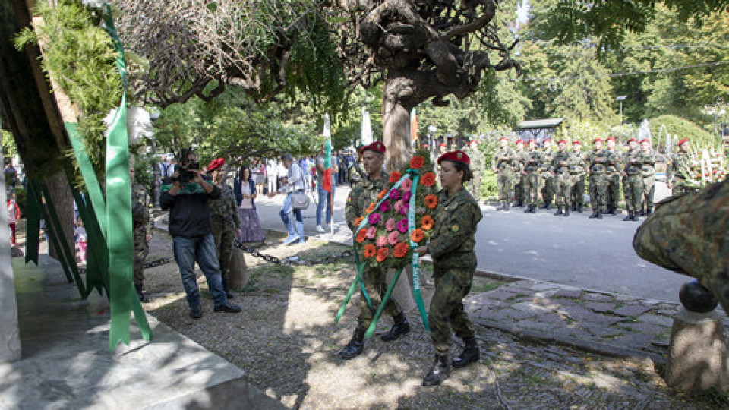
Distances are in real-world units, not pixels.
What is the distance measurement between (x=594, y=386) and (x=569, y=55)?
152 feet

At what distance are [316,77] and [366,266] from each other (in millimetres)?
2998

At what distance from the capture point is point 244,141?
9.73m

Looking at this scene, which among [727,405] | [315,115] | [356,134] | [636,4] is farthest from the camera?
[356,134]

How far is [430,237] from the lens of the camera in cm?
460

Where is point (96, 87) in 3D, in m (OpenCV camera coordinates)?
(-1.54, -0.67, 2.87)

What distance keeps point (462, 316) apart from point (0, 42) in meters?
4.21

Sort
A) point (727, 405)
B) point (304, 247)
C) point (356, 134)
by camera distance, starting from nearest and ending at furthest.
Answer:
1. point (727, 405)
2. point (304, 247)
3. point (356, 134)

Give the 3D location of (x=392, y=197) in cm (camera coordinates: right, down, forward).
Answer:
(28, -8, 498)

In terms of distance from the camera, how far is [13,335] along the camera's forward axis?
2787 millimetres

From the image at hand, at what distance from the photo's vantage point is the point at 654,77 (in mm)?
43969

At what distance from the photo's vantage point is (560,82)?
4512 cm

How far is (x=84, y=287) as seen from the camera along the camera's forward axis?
4.52 meters

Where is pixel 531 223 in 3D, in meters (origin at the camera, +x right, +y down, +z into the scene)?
(4.60, 0.51, 13.73)

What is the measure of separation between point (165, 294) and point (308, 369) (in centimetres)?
396

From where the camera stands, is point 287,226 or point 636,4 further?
point 287,226

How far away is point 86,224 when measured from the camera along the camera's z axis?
11.9ft

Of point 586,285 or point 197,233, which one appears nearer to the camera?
point 197,233

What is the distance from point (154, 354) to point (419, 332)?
10.3 feet

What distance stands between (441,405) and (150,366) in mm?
2237

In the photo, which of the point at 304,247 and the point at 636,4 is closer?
the point at 636,4

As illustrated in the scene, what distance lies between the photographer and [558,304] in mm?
6367

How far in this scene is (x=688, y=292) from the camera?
394 cm
